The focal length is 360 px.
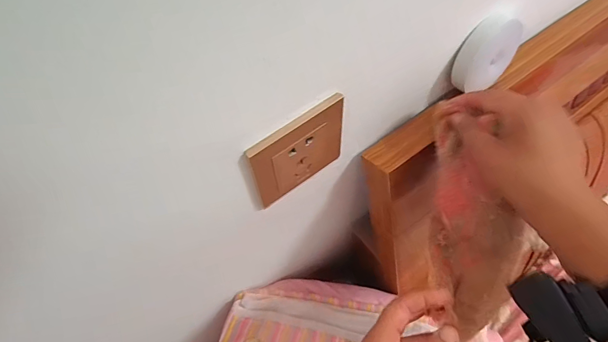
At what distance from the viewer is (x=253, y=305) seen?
0.439 m

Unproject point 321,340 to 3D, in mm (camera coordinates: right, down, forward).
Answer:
(22, 209, 446)

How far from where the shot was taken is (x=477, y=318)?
32.6 centimetres

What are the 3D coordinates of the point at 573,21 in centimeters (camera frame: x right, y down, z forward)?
(34.3, -19.0, 46.3)

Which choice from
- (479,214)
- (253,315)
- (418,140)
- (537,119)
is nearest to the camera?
(537,119)

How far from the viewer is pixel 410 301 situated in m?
0.294

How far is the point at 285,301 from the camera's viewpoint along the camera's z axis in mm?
458

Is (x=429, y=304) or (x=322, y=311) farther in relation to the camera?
(x=322, y=311)

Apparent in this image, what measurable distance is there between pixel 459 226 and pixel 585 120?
0.420m

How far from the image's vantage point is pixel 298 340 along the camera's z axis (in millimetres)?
444

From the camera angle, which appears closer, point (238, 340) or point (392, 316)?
point (392, 316)

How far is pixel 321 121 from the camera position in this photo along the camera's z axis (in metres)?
0.283

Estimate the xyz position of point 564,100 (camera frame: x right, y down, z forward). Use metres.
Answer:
(0.399, -0.108, 0.557)

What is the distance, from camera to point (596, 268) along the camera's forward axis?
24.5 cm

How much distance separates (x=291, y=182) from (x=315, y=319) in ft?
0.743

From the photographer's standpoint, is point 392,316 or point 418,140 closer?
point 392,316

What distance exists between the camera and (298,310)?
45.6cm

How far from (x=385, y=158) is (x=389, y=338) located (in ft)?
0.528

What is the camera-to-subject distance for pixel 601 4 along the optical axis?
1.506ft

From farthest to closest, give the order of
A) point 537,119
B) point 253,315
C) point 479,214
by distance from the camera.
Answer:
point 253,315
point 479,214
point 537,119

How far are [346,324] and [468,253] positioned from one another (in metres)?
0.189

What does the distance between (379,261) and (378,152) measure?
0.204 m

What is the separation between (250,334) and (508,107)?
0.365m
